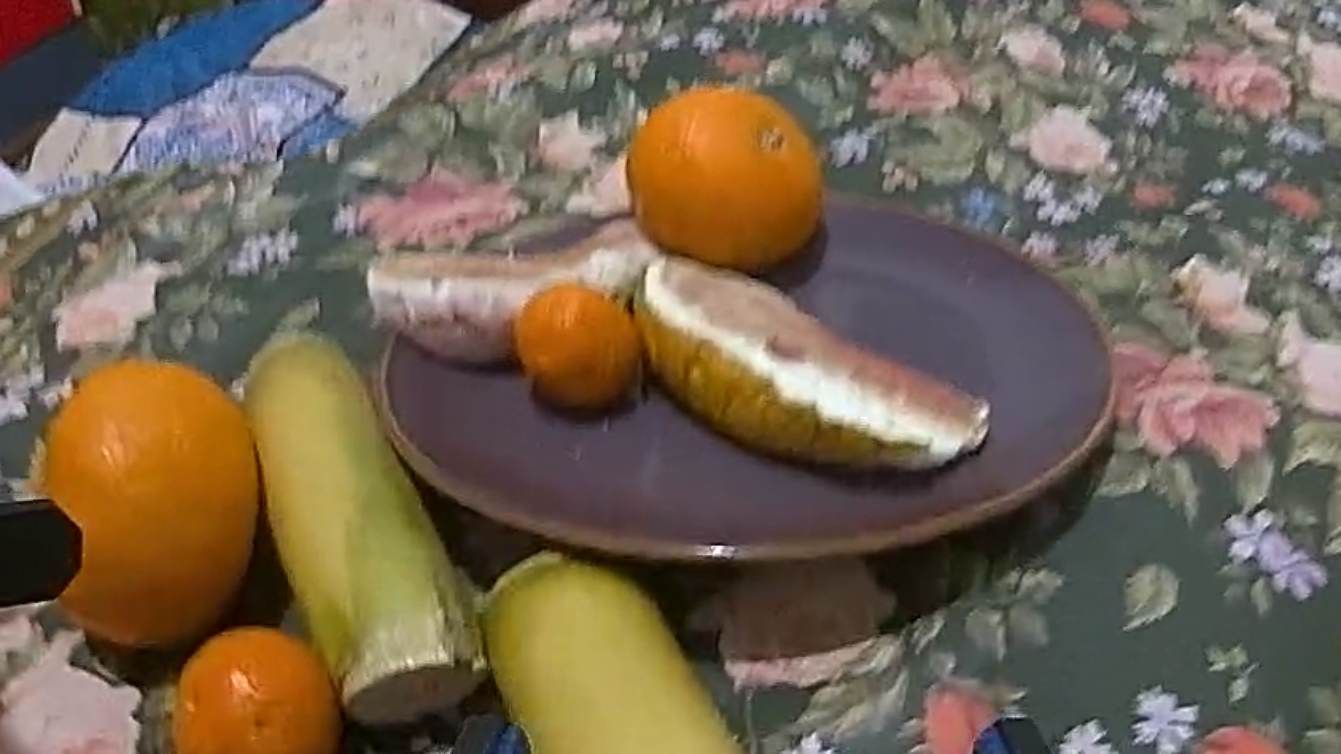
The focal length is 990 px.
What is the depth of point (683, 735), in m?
0.162
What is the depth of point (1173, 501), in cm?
22.4
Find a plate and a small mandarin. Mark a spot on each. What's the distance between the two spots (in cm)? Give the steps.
Plate: at (987, 377), depth: about 25.4 cm
Small mandarin: at (579, 345), depth: about 23.9 cm
Gap across the image: about 10.5 cm
Depth gap = 25.4 - 23.9 = 1.5 cm
Straight-line distance = sqrt(gap across the image^2 + depth gap^2) = sqrt(10.5^2 + 1.5^2) = 10.6 cm
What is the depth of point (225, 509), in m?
0.195
